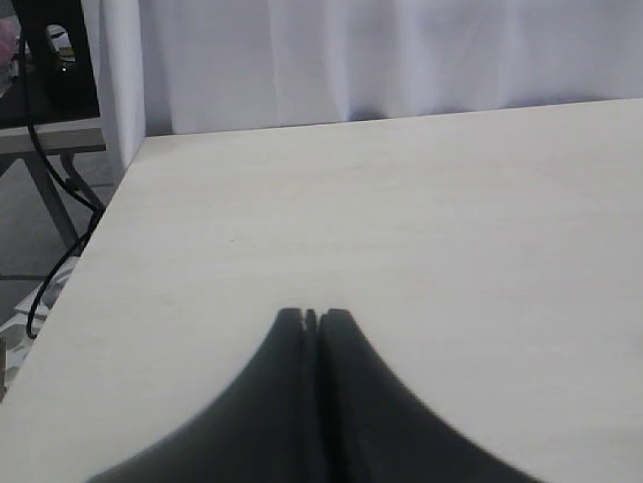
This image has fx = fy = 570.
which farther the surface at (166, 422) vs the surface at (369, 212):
surface at (369, 212)
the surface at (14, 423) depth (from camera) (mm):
354
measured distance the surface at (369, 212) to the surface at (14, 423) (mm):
319
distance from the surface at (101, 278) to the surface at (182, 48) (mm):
294
